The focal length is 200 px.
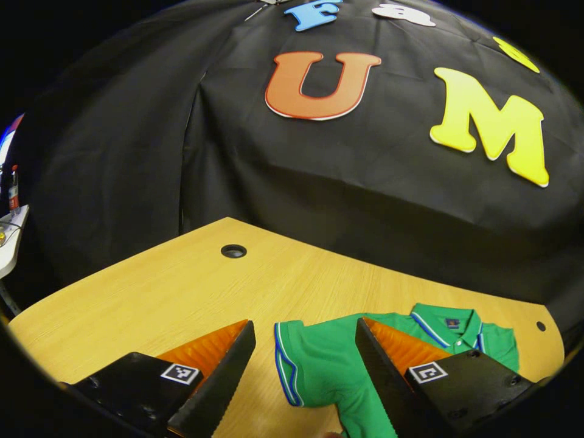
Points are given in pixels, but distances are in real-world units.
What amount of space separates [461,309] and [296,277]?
0.354m

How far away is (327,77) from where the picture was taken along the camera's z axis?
12.79 inches

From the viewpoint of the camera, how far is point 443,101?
0.246 meters

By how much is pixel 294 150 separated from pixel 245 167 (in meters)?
0.135

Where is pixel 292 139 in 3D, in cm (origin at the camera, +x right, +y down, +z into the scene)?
(-0.3, -19.6, 39.4)

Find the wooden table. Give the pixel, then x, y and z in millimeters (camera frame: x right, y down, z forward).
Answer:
[158, 292], at (-220, 131, 239)

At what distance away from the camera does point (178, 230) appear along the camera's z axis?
0.611 meters

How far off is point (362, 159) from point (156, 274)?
1.514ft

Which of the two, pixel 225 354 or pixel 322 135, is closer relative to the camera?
pixel 225 354

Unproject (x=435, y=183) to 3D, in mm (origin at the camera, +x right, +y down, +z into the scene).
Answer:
(284, -84, 306)

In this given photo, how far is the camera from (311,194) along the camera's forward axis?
41.8 centimetres

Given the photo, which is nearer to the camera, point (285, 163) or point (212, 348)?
point (212, 348)

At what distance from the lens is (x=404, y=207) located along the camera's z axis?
1.133ft

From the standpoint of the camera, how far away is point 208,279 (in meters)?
0.297

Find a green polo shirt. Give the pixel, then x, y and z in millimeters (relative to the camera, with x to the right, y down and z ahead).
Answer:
[346,364], at (60, 206, 171)

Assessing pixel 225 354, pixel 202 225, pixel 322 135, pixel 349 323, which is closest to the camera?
pixel 225 354

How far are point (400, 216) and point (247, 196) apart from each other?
0.367m

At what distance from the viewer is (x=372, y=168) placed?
352 mm

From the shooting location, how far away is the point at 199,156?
499mm
